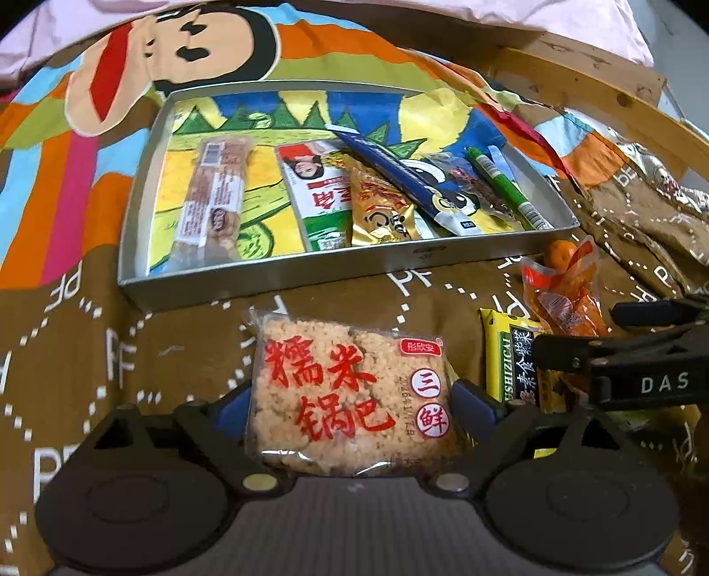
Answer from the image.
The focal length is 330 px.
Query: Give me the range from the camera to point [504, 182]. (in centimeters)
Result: 27.9 cm
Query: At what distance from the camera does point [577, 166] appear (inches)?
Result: 13.2 in
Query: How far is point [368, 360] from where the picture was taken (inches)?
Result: 5.6 in
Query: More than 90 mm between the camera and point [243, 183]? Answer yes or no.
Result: yes
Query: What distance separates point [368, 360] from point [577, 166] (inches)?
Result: 16.0 in
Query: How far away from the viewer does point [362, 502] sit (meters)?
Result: 0.054 m
